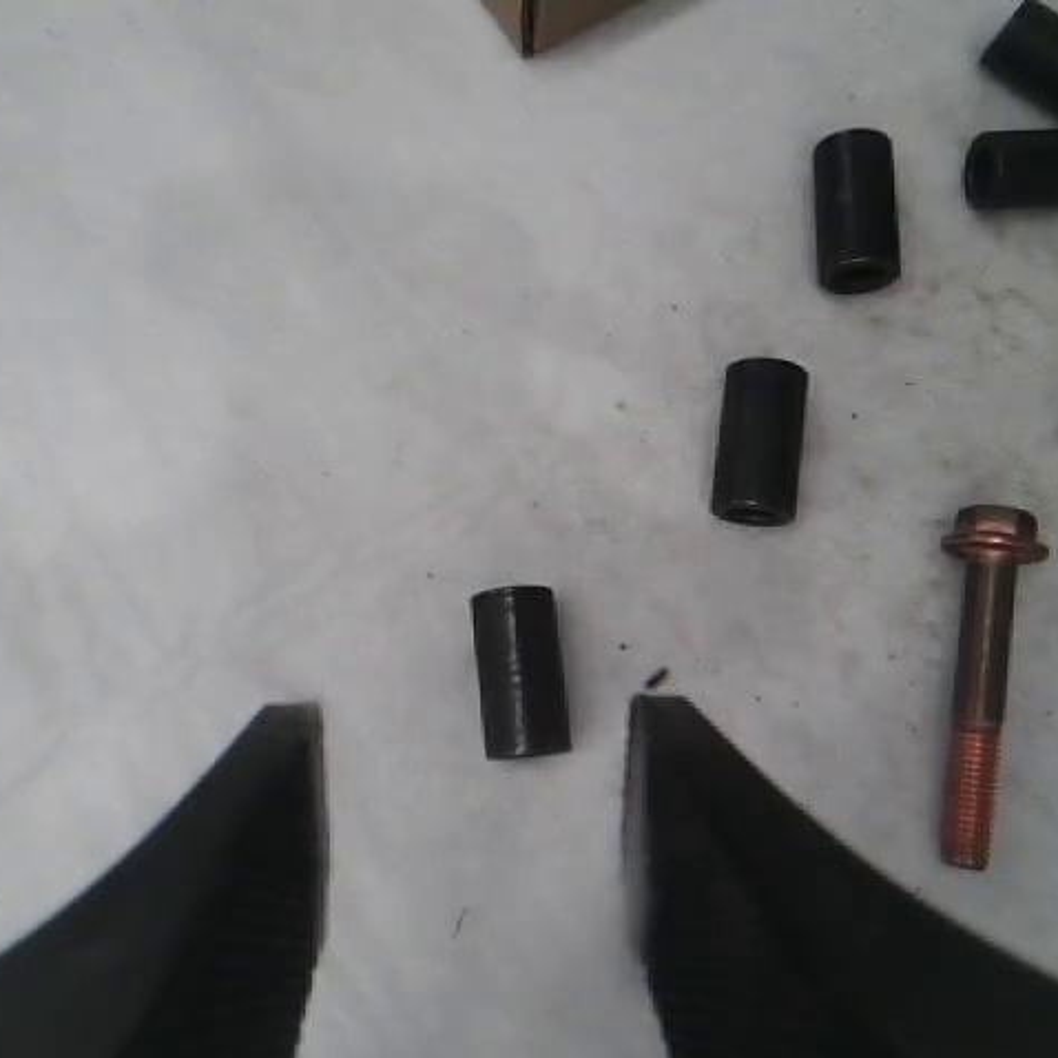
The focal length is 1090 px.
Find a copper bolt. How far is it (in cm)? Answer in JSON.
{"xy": [997, 536], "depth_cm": 22.8}
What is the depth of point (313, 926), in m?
0.11
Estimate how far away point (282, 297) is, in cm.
25.7
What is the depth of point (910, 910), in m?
0.08
